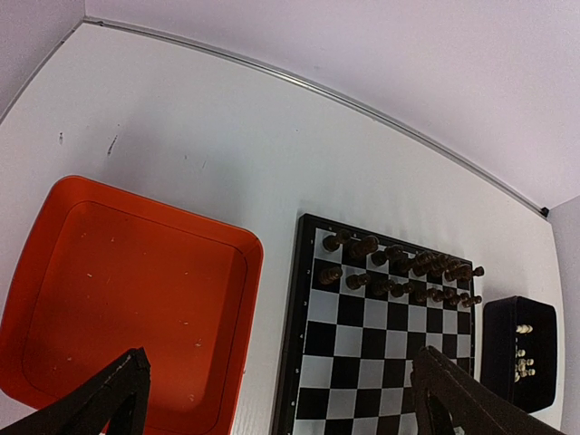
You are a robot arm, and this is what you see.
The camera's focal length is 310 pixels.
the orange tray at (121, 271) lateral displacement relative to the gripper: left by 5.6 inches
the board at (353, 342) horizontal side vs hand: right
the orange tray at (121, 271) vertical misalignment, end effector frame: down by 2.6 inches
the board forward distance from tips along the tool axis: 5.6 inches
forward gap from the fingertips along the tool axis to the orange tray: 5.5 inches
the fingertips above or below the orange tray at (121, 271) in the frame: below
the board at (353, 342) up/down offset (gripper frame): down by 6.0 inches
